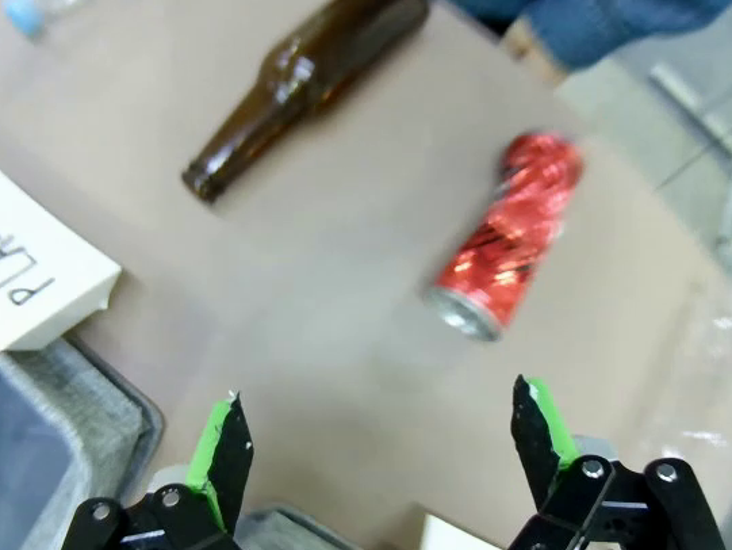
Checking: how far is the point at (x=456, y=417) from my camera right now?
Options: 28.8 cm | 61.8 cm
28.8 cm
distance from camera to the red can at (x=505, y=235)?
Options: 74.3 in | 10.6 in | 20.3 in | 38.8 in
10.6 in
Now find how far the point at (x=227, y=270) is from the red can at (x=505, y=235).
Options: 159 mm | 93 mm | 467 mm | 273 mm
159 mm
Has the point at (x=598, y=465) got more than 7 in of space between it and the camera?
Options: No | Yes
No
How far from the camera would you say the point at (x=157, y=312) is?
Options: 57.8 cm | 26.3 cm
26.3 cm
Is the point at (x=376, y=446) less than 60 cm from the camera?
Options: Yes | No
Yes
